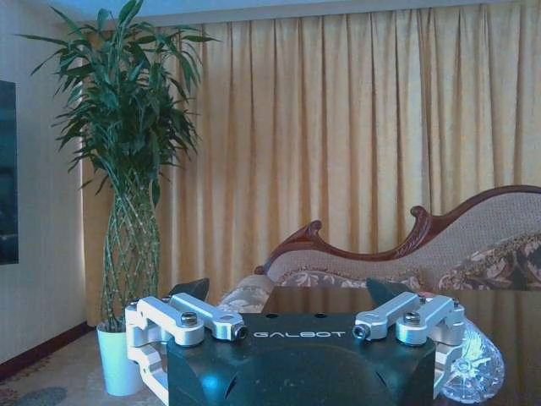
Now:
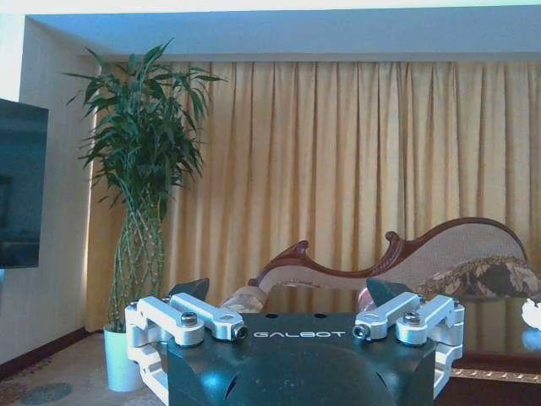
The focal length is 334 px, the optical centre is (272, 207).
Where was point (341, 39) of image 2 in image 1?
out of view
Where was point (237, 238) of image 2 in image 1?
[243, 221]
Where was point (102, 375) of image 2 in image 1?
[100, 378]
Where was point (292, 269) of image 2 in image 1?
[303, 253]
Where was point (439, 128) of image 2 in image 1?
[468, 84]
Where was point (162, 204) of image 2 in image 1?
[154, 186]
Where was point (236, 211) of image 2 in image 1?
[239, 190]
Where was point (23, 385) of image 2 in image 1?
[15, 390]
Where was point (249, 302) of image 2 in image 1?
[254, 295]
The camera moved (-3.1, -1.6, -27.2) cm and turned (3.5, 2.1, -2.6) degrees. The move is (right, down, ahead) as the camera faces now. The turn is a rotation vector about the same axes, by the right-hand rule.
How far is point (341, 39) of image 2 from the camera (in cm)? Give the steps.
Match in image 1: out of view, so can't triangulate
Depth: about 228.4 cm
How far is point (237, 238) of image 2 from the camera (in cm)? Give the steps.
Match in image 1: (243, 221)
Lens distortion: small
Without the rotation = (243, 221) rotated by (-3.5, -2.1, 2.6) degrees = (229, 240)
Shift in x = 229 - 237 = -8 px, too small to triangulate
Depth: about 271.4 cm
